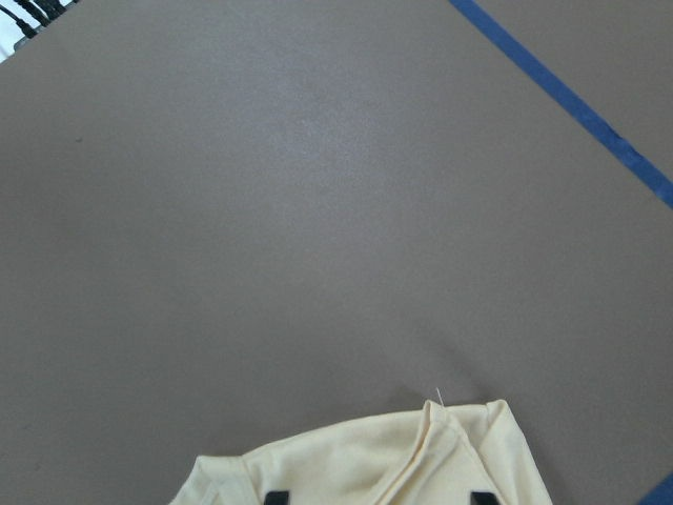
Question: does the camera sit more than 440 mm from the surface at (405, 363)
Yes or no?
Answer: No.

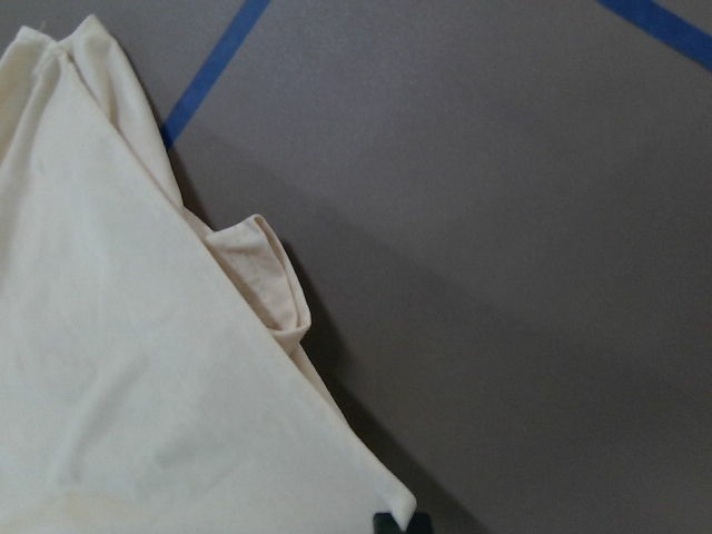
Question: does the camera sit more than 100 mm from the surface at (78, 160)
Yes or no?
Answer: Yes.

